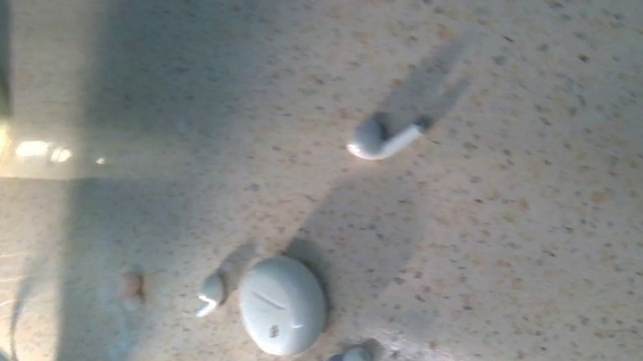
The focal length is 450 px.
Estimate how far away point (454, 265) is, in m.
0.179
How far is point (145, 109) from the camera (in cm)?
29.0
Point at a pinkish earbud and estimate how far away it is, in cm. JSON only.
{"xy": [132, 286], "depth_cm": 32.4}
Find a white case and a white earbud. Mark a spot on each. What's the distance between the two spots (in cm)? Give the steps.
White case: at (283, 305), depth ≈ 20.8 cm
White earbud: at (374, 142), depth ≈ 18.3 cm
Gap across the image ≈ 8.1 cm
Depth gap = 20.8 − 18.3 = 2.5 cm
Total distance = √(gap across the image² + depth gap²) = √(8.1² + 2.5²) = 8.5 cm
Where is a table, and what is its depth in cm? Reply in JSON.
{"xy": [555, 263], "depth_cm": 15.6}
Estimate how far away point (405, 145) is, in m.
0.181
